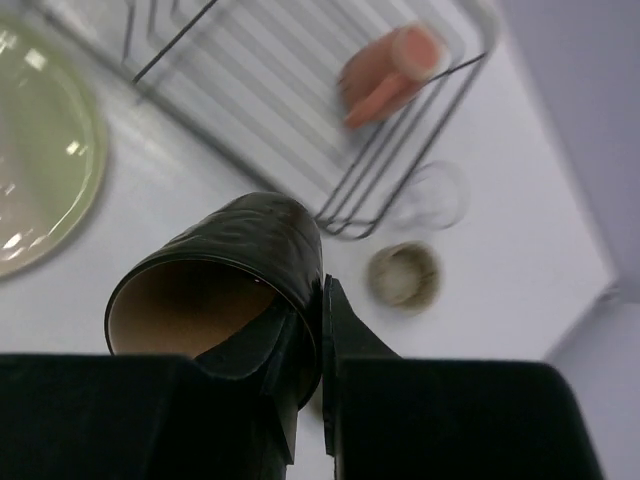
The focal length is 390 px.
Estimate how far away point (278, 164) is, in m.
0.366
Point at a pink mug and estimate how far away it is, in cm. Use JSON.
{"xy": [385, 68], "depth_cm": 32.3}
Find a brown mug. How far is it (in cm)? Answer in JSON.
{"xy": [225, 280], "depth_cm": 16.1}
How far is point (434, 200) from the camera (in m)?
0.432
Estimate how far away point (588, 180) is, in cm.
52.6
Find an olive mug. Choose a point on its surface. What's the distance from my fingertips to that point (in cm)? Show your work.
Where the fingertips would meet: pixel (313, 286), depth ≈ 14.9 cm
Olive mug: pixel (403, 275), depth ≈ 40.3 cm
Ahead = object depth - fingertip depth = 40.3 - 14.9 = 25.4 cm
Right of the fingertips ≈ 8.3 cm
Down from the fingertips ≈ 2.0 cm
Straight-line distance = sqrt(ahead^2 + right^2 + down^2) = sqrt(25.4^2 + 8.3^2 + 2.0^2) = 26.8 cm
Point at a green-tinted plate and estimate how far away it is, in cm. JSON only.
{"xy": [40, 161], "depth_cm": 29.1}
